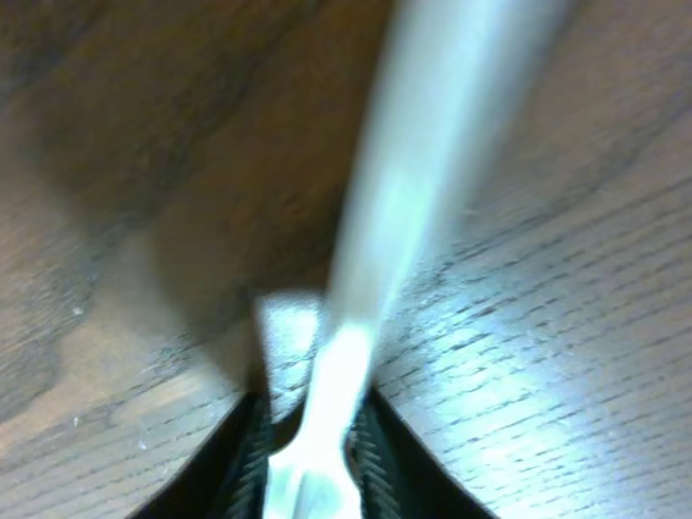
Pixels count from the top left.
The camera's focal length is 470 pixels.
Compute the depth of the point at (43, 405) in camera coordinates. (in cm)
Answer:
9.3 cm or so.
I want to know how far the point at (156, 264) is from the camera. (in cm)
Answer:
7.7 cm from the camera.
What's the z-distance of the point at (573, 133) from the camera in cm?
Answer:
I'd estimate 6.9 cm.
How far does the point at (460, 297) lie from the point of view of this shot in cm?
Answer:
8.3 cm from the camera.
